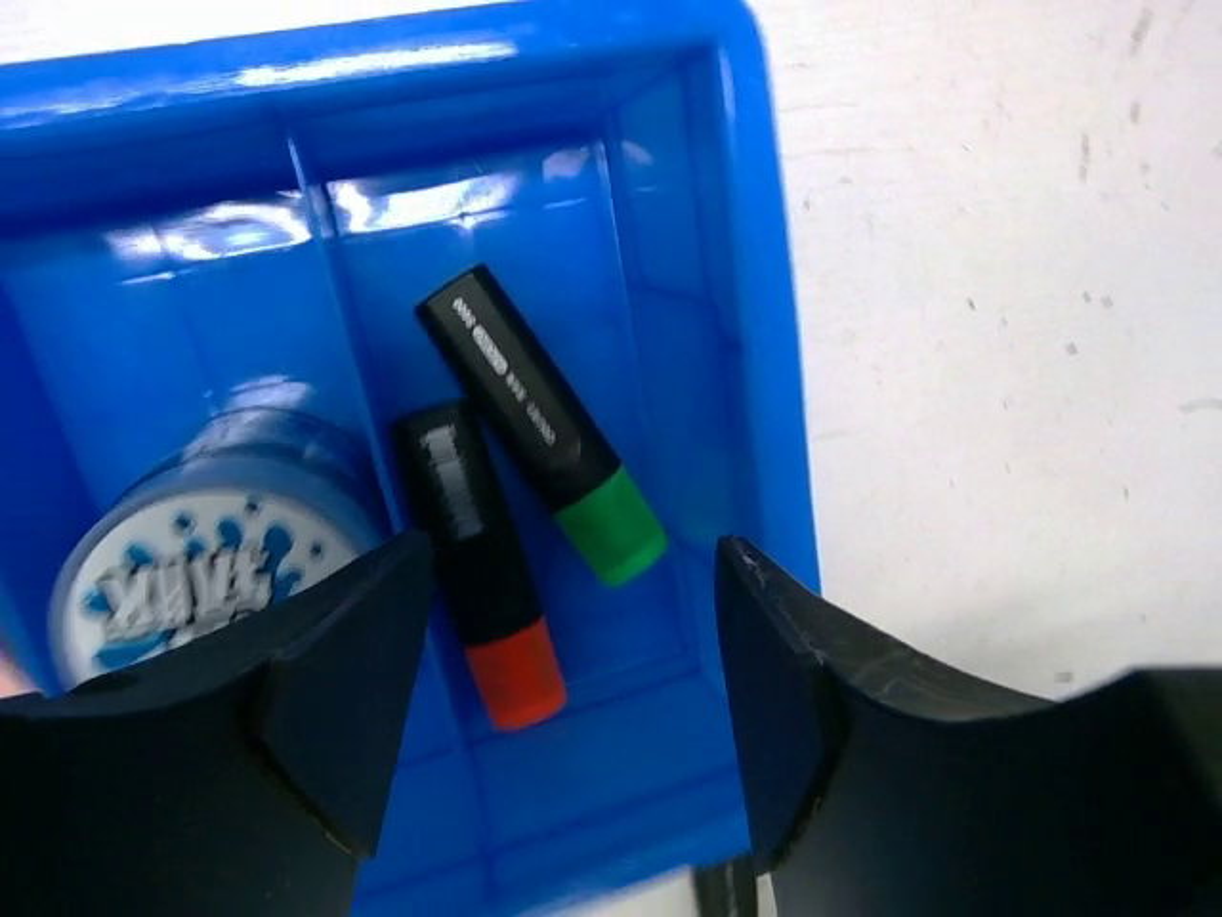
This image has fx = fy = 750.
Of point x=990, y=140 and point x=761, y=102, point x=990, y=140 is lower.
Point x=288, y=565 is 8 cm above the table.
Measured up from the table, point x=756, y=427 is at 8 cm.
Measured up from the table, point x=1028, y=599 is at 0 cm.
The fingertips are 9 cm off the table.
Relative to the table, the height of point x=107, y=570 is 8 cm.
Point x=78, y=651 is 8 cm above the table.
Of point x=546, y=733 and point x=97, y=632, point x=546, y=733 is lower.
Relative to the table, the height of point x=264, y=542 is 8 cm.
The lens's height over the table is 23 cm.
